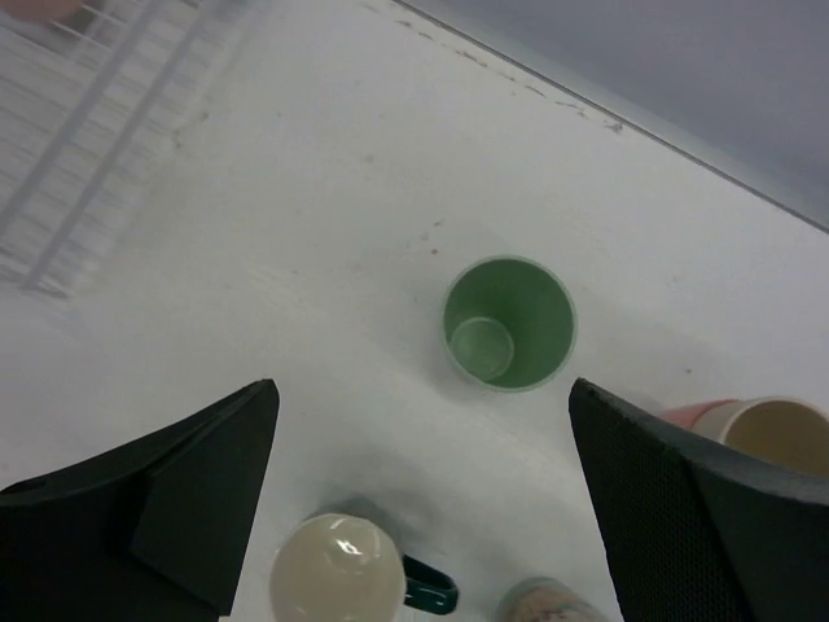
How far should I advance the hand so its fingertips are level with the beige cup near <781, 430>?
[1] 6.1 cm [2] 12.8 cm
1
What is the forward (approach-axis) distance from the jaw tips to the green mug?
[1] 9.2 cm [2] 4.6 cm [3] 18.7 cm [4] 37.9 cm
3
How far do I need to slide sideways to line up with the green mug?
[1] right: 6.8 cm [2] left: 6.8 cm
1
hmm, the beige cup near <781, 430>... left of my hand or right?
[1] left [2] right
2
